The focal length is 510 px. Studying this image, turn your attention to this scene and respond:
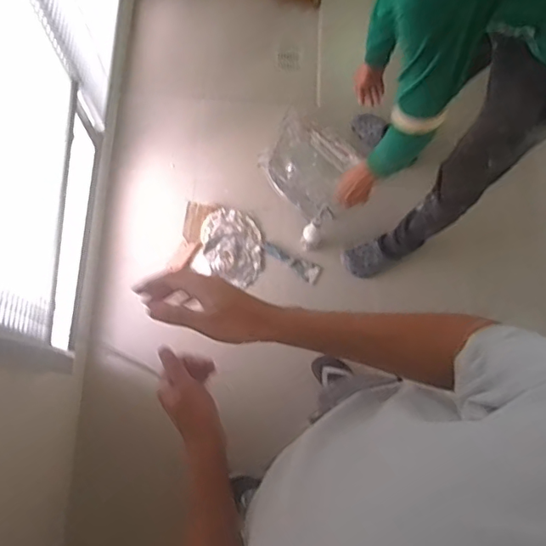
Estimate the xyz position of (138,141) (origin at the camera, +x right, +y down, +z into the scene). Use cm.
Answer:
(-43.6, -42.8, 168.4)

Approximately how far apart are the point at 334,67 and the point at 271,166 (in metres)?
0.428

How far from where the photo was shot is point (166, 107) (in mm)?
1721

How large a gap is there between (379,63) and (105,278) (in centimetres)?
96.6

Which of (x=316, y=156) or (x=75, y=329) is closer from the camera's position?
(x=75, y=329)

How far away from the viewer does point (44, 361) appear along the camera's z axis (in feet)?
3.600

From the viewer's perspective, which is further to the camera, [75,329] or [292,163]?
[292,163]

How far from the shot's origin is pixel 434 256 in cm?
149.1

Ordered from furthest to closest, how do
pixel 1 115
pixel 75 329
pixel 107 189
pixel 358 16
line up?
pixel 358 16 > pixel 107 189 > pixel 75 329 > pixel 1 115

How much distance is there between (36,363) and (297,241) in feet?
2.807

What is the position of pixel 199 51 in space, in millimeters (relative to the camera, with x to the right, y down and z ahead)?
(-250, -759, 1776)

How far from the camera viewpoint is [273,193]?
1.644 meters

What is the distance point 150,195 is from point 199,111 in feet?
1.090

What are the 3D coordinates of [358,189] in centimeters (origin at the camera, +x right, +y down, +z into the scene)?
(20.2, -19.6, 120.9)

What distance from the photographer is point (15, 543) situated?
1.133m

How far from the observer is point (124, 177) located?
64.67 inches

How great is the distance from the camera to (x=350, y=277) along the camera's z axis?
160.2 cm

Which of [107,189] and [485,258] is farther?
[107,189]

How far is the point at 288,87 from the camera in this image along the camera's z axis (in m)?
1.742

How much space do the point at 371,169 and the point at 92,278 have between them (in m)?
0.847

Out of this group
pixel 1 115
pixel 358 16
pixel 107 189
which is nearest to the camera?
pixel 1 115

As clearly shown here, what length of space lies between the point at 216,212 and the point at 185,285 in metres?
1.018

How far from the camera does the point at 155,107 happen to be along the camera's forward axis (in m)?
1.715
